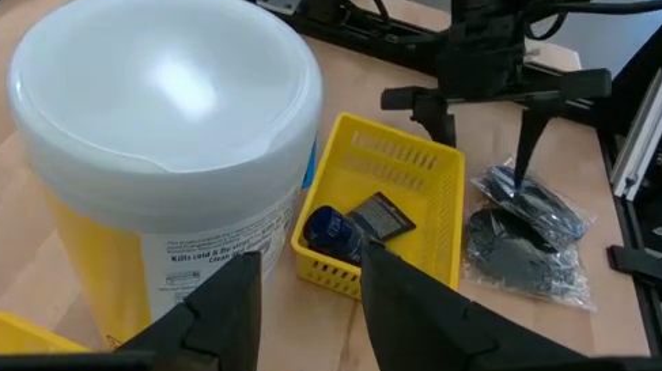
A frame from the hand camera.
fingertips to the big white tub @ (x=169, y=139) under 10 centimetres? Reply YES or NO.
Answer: YES.
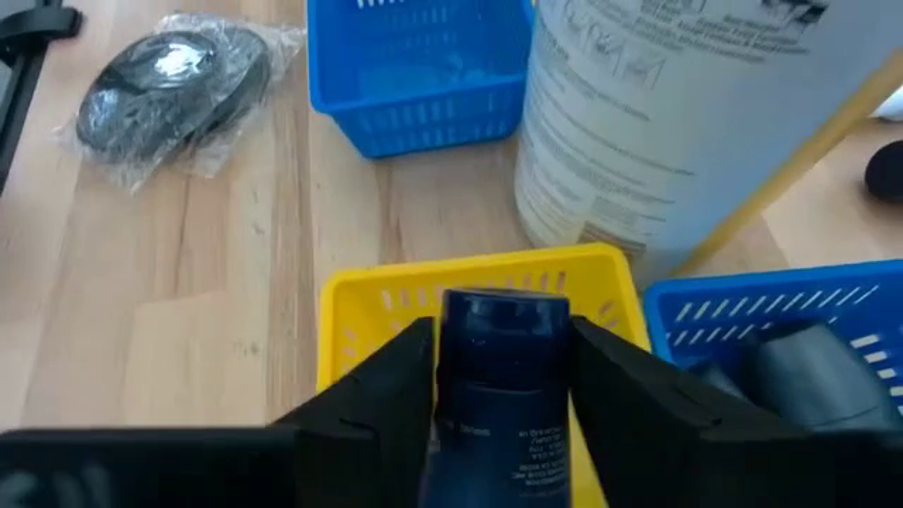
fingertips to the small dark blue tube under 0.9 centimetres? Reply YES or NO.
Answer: NO.
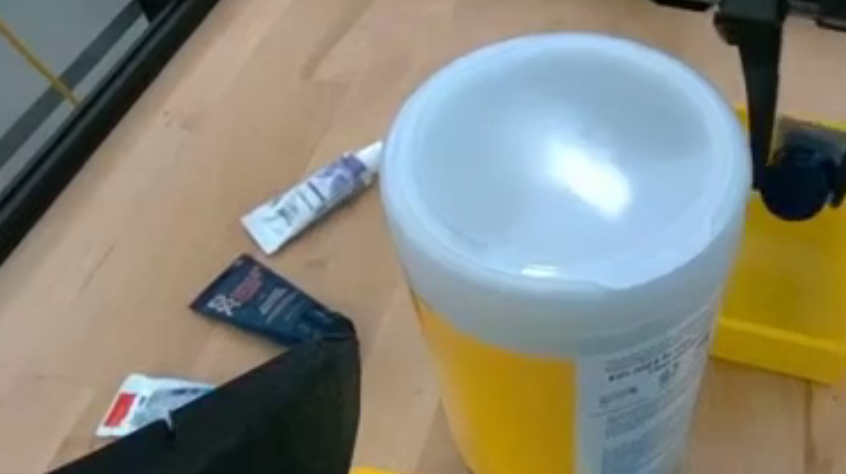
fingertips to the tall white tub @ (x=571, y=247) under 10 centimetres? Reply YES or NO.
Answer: YES.
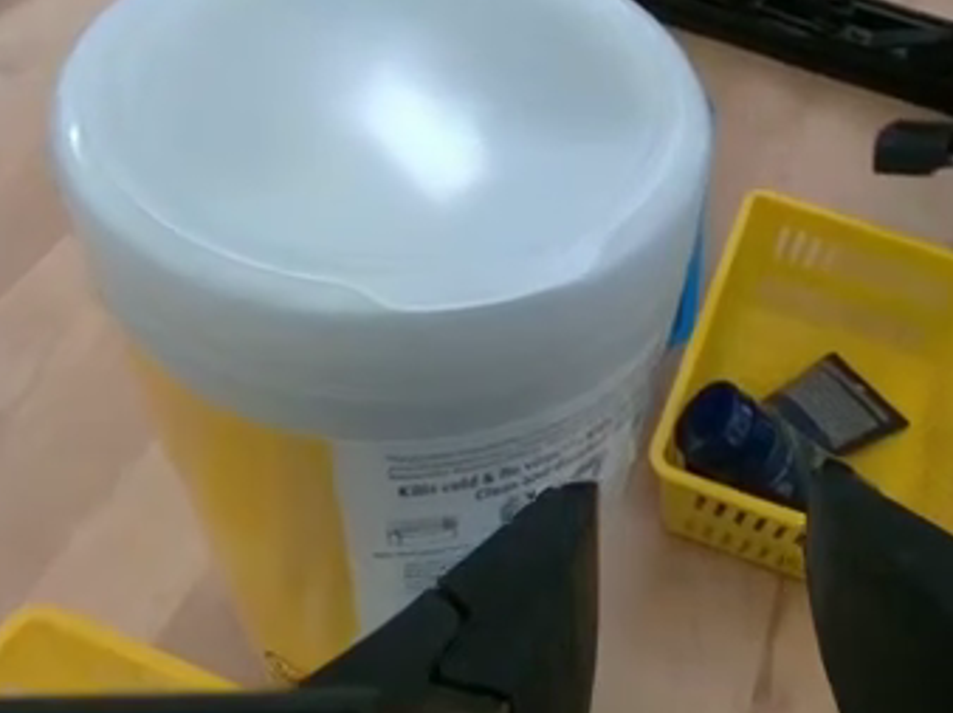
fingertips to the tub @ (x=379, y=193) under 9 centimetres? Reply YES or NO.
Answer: YES.
